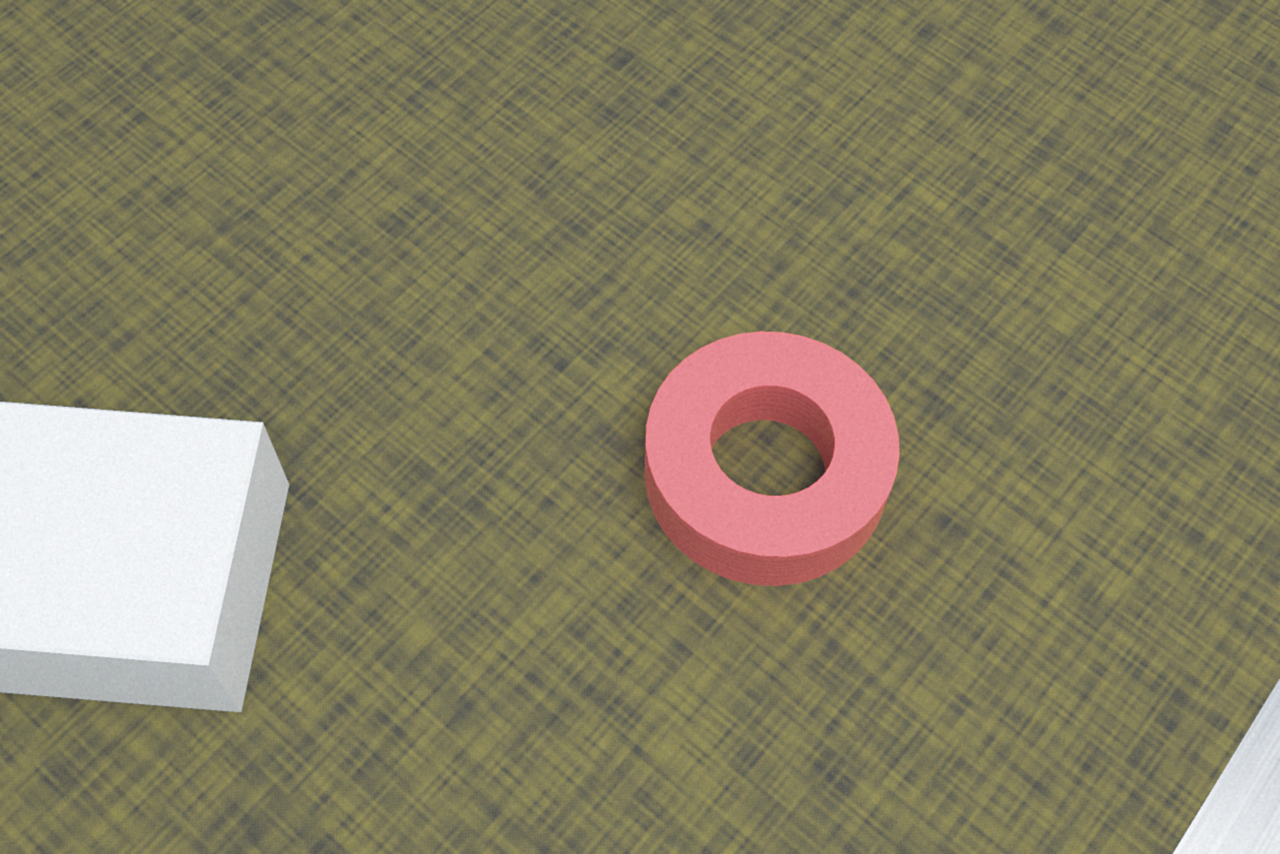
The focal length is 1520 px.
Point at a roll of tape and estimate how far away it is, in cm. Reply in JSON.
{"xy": [797, 400], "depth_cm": 39.8}
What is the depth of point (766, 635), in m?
0.383
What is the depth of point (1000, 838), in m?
0.360
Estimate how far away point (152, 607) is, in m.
0.345
